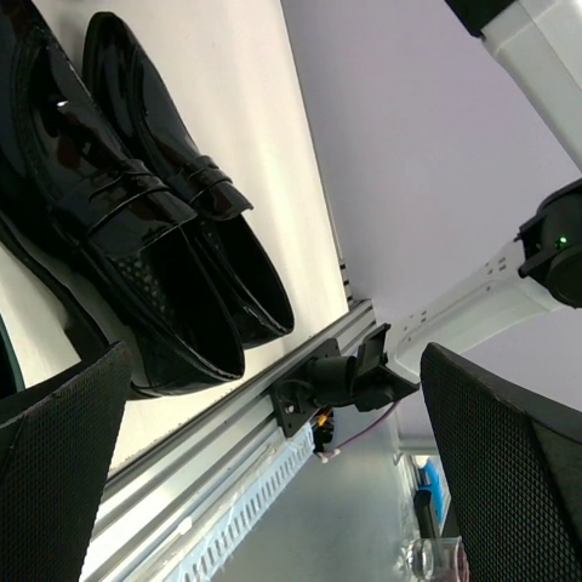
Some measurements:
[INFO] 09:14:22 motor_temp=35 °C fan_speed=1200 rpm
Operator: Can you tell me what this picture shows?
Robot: A gripper's view of shiny black loafers on a pale tabletop edged with metal, with a white and black robot arm nearby.
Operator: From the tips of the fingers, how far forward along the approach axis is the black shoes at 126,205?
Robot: 158 mm.
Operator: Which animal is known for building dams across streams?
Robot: The beaver
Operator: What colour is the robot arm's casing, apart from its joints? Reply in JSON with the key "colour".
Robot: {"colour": "white"}
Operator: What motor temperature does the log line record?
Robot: 35 °C
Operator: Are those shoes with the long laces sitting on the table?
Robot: They're slip-ons, with no laces.
